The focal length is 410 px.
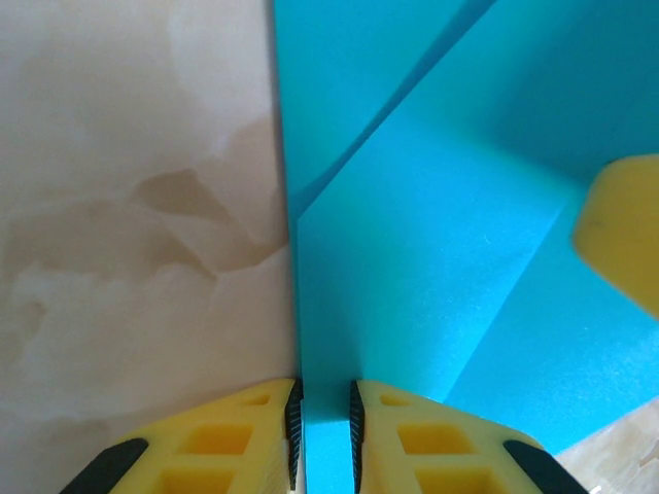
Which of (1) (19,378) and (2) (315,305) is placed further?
(2) (315,305)

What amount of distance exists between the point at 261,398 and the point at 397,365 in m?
0.039

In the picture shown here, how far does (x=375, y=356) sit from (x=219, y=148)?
0.061 meters

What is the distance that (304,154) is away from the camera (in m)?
0.073

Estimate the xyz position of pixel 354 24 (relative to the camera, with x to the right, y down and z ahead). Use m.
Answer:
(0.005, -0.038, 0.067)

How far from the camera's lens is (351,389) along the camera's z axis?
96mm

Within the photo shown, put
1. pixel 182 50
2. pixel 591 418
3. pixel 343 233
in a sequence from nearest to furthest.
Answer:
pixel 182 50, pixel 343 233, pixel 591 418

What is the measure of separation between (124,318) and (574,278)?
0.404 feet

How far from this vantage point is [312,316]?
3.39 inches

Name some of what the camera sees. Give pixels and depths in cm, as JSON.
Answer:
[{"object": "paper", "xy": [432, 206], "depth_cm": 8.9}]

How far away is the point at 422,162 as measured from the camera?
84mm

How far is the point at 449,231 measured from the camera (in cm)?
9.4

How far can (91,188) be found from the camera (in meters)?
0.060

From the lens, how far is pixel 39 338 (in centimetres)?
6.4

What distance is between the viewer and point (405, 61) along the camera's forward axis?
0.073m

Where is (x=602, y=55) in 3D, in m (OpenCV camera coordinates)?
(0.065, -0.045, 0.092)

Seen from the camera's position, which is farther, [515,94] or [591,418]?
[591,418]
